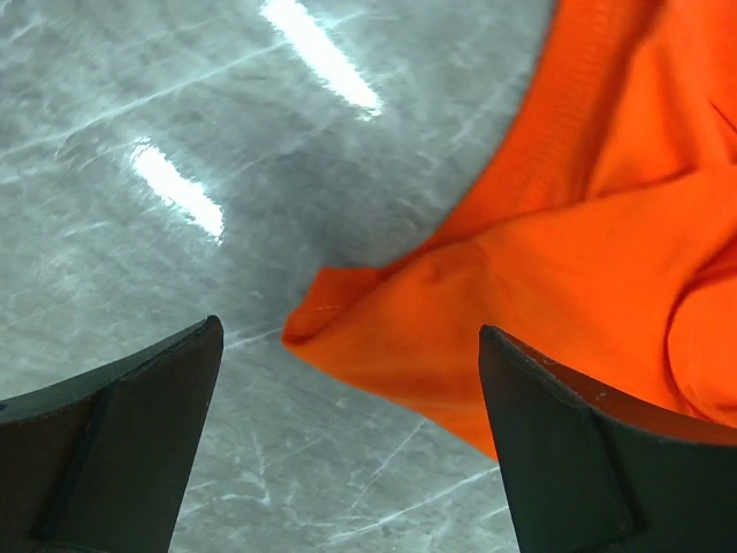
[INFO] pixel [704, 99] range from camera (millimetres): 174
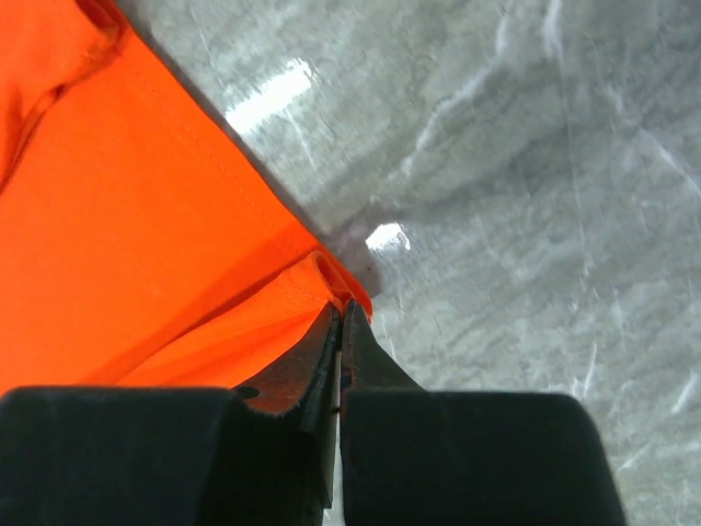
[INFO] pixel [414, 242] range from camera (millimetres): 183
